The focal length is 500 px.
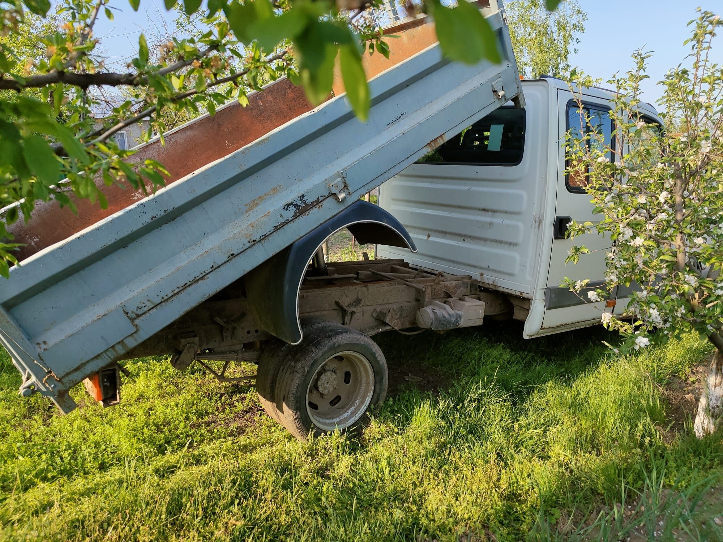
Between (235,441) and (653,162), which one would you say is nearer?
(235,441)

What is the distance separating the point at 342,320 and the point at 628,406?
208 centimetres

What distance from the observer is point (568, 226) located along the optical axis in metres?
3.36

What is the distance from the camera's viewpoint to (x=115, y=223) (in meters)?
2.20

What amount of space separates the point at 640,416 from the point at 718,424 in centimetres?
44

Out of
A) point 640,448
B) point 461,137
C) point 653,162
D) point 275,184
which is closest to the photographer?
point 275,184

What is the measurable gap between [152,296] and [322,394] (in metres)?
1.47

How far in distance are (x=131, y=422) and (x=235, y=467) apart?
0.96 m

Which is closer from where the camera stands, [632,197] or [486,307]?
[632,197]

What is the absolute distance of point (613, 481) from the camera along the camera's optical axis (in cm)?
278

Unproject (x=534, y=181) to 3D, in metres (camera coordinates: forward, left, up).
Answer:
(3.97, -1.38, 0.71)

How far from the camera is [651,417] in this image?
349 cm

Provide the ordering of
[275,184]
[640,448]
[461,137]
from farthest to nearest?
1. [461,137]
2. [640,448]
3. [275,184]

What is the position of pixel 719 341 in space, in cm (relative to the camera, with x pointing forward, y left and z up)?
(312, -225, -44)

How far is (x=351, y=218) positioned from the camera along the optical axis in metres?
2.97

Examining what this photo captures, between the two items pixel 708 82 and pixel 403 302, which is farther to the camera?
pixel 403 302

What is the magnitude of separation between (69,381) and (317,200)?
4.82ft

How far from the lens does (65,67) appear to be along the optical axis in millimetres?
1525

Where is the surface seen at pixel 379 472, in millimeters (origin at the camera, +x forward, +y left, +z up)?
(2848, -105, -1152)

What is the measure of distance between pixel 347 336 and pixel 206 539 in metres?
1.41

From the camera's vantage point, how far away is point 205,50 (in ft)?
6.09

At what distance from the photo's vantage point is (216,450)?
3.04 m

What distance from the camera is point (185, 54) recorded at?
1773 mm
